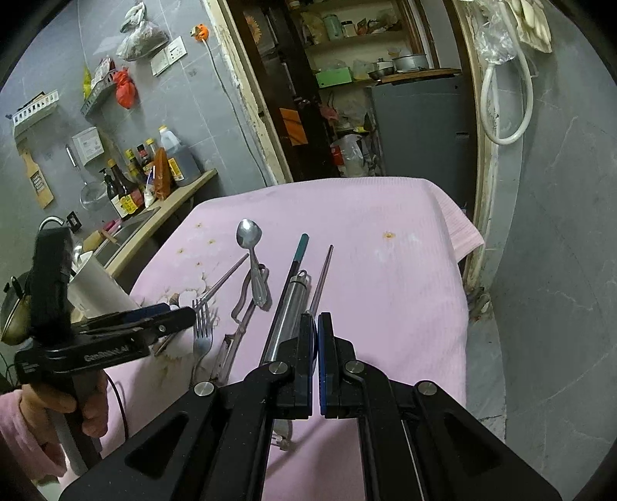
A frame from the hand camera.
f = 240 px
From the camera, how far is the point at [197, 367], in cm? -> About 19.8 centimetres.
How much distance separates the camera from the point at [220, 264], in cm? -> About 31.0 centimetres.
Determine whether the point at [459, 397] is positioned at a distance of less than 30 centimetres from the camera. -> Yes.
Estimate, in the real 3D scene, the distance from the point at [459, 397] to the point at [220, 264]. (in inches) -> About 12.2 inches.
